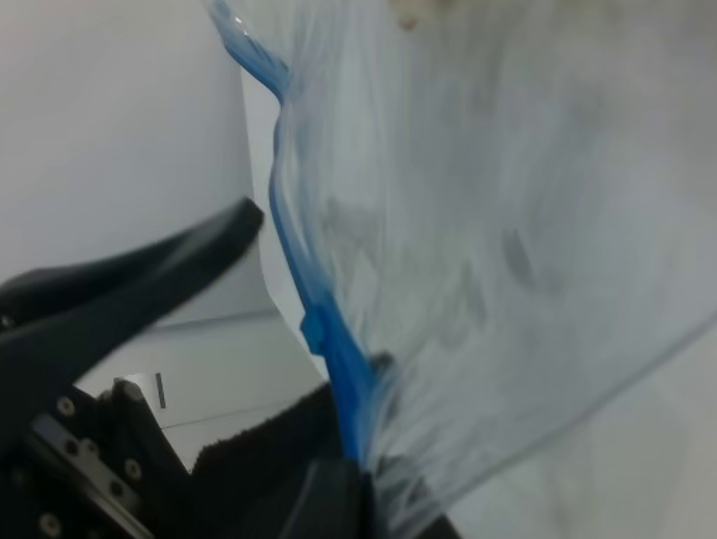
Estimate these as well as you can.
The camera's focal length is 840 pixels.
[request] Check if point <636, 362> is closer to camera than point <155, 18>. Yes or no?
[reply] Yes.
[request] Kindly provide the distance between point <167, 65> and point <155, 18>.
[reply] 3.7 cm.
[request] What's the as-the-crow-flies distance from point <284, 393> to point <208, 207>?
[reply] 54.2 cm.
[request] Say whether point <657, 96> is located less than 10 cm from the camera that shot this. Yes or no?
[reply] No.
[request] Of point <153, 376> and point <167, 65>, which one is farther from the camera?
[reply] Point <153, 376>.
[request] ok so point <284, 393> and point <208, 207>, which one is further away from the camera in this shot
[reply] Point <284, 393>.
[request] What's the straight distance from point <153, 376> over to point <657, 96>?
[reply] 102.8 cm.
